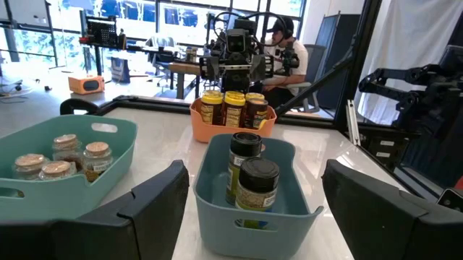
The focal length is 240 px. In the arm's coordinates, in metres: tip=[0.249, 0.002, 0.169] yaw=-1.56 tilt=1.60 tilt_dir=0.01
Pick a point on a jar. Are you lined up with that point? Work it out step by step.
Jar: at (247, 141)
Where the gripper would land if it went straight down: below the image
Gap right in the image ≈ 0.016 m
Gap up in the image ≈ 0.221 m
Image right, in the arm's axes = (cos(yaw), sin(yaw)) = (cos(-1.56), sin(-1.56)) = (0.011, -1.000)
Image up, in the arm's axes = (-sin(yaw), cos(yaw)) = (1.000, 0.011)
Move = gap right · image right + gap up · image up = 0.016 · (0.011, -1.000) + 0.221 · (1.000, 0.011) = (0.221, -0.014) m
New position = tip + move = (0.249, 0.002) + (0.221, -0.014) = (0.470, -0.012) m
Distance to move = √(0.221² + (-0.014)²) = 0.221 m
Lined up (within 0.02 m)? 0.221 ≥ 0.02, so no
